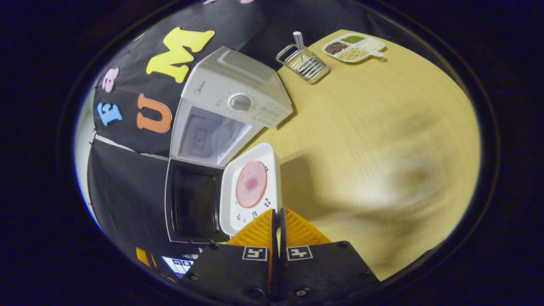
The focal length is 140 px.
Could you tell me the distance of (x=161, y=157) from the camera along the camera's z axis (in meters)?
0.86

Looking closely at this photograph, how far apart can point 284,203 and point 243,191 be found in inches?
3.98

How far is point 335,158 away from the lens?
21.3cm

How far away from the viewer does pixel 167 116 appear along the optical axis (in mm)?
604

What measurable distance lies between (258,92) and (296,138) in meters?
0.14

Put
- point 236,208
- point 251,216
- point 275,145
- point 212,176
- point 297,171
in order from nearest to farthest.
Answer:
point 251,216 < point 236,208 < point 297,171 < point 275,145 < point 212,176

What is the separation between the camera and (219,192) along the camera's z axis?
1.456 ft

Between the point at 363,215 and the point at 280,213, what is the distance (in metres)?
0.13

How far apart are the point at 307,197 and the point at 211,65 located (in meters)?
0.32

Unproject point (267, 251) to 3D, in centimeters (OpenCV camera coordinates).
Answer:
(-0.4, 6.6, 6.3)

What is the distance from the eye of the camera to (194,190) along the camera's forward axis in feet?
1.34

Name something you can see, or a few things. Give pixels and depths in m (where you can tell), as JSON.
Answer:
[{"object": "round pink ham slice", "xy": [251, 184]}, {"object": "white square plate", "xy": [238, 213], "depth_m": 0.213}, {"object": "microwave", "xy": [231, 114], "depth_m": 0.271}, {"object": "table", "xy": [374, 140], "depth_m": 0.164}, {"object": "wire rack", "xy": [304, 63]}]

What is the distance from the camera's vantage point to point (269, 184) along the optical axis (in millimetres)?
182

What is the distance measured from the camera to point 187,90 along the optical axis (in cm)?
18.0

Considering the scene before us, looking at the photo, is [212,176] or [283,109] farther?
[212,176]

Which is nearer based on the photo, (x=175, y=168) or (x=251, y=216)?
(x=251, y=216)

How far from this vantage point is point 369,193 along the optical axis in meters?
0.15

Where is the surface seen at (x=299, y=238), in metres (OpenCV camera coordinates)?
(0.020, 0.072, 0.085)
